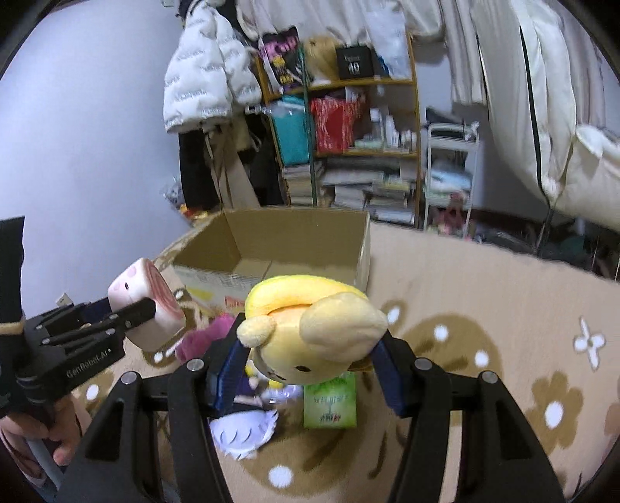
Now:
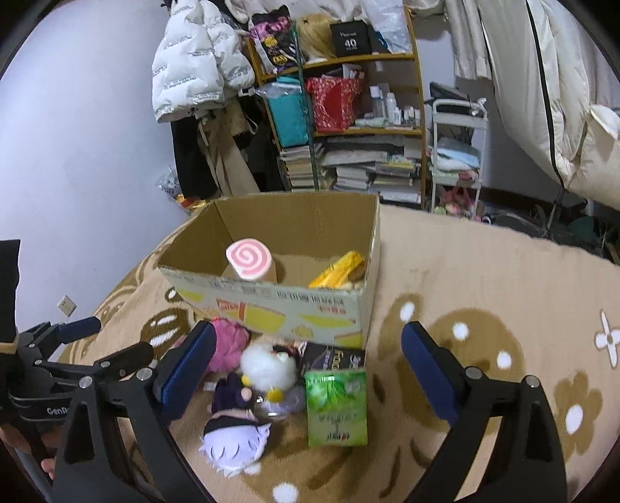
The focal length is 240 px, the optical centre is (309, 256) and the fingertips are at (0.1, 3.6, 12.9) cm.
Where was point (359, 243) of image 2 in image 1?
[349, 255]
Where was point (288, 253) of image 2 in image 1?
[287, 261]
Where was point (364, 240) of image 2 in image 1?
[354, 252]
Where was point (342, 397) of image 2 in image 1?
[334, 381]
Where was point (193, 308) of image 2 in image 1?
[200, 307]
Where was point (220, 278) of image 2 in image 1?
[232, 276]
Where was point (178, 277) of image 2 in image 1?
[191, 276]
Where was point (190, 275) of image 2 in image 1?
[203, 273]
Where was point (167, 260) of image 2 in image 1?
[180, 260]
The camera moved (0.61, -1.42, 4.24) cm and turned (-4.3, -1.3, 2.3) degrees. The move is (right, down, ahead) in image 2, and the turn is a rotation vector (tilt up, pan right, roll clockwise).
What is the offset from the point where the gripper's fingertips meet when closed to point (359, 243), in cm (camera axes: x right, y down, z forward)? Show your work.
Same point in image 1: (349, 255)
Lens distortion: small
With the camera's turn undone = (349, 255) rotated by (4.3, 1.3, -2.3) degrees = (354, 235)
Shift in y = 235 − 243 = -8 px, too small to triangulate
Depth ≈ 31.5 cm
Right of the camera ≈ 6.7 cm
Down from the camera ≈ -1.8 cm
From the fingertips = (right, down, depth) − fingertips = (6.7, -1.8, 31.5) − (0.1, 3.6, 12.9) = (6.6, -5.4, 18.6) cm
Between the fingers? no
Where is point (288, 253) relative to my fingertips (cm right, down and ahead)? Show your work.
Same point in image 1: (287, 261)
Lens distortion: small
With the camera's turn undone = (287, 261) rotated by (4.3, 1.3, -2.3) degrees = (292, 244)
Shift in y = 244 − 253 = -9 px, too small to triangulate
Depth ≈ 37.5 cm
Right of the camera ≈ -3.2 cm
Down from the camera ≈ -0.6 cm
From the fingertips = (right, down, depth) − fingertips = (-3.2, -0.6, 37.5) − (0.1, 3.6, 12.9) = (-3.3, -4.2, 24.6) cm
Between the fingers? no
